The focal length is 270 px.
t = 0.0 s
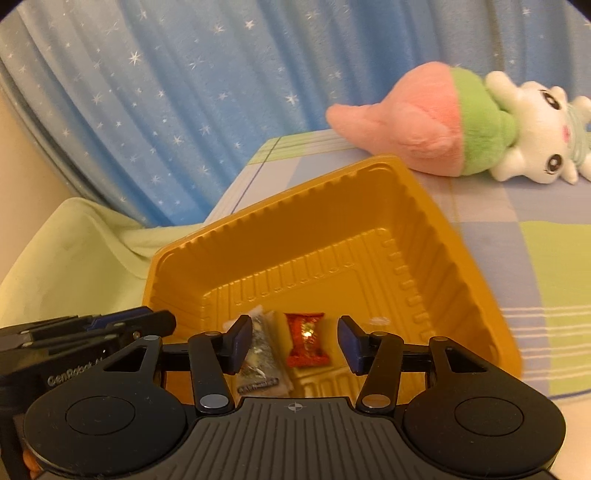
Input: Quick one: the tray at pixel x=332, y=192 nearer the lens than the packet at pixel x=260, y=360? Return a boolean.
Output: false
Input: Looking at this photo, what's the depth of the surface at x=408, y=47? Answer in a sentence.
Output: Its depth is about 40.7 centimeters.
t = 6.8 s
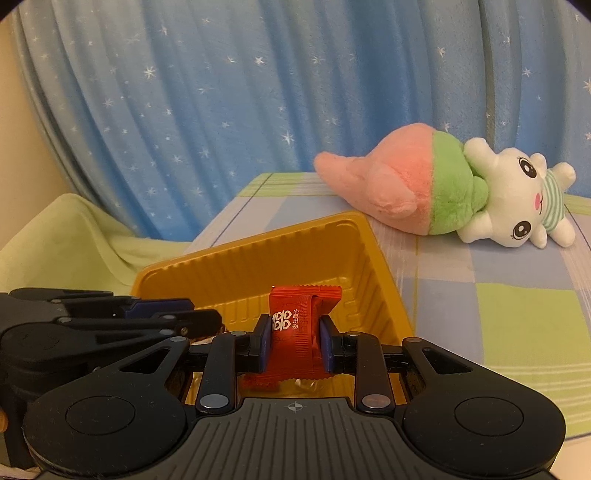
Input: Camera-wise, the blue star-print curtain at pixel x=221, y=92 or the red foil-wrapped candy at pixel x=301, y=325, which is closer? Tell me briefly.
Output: The red foil-wrapped candy, by the look of it.
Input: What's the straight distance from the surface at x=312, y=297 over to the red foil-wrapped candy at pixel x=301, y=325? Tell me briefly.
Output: Looks like 1.9 centimeters.
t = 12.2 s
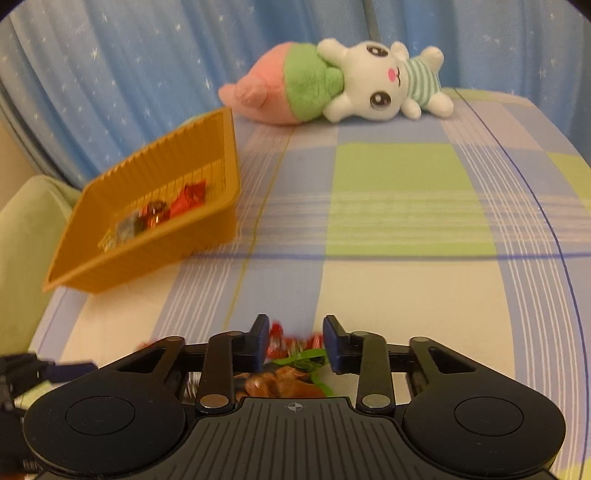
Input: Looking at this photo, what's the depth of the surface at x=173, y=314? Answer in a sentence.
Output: I'd estimate 23.7 centimeters.
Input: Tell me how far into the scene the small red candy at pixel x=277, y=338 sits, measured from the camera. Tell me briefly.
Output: Close to 17.9 centimeters.
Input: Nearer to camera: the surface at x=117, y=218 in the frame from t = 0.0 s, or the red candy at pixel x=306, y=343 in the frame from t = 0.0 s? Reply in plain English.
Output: Closer: the red candy at pixel x=306, y=343 in the frame from t = 0.0 s
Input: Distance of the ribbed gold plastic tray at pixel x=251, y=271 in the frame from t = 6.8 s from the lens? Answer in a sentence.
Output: The camera is 30.5 centimeters from the ribbed gold plastic tray at pixel x=251, y=271 in the frame from t = 6.8 s.
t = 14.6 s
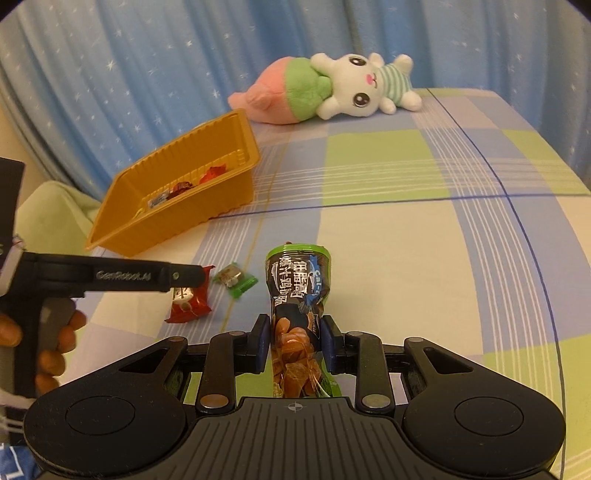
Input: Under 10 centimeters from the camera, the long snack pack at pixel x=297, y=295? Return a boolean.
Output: false
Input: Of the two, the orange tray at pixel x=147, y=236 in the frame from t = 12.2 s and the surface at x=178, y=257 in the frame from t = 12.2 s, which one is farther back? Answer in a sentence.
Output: It would be the surface at x=178, y=257 in the frame from t = 12.2 s.
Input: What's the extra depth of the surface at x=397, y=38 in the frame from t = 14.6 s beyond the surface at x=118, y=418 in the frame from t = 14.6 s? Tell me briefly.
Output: By about 45.1 centimeters.
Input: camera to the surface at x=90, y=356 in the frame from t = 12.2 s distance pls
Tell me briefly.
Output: Maybe 22.7 centimeters.
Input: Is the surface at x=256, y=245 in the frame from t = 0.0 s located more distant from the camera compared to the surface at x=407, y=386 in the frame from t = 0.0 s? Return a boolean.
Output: true
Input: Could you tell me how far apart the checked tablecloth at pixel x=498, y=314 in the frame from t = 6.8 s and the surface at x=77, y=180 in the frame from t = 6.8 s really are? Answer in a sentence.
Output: I'd say 139.7 centimeters.
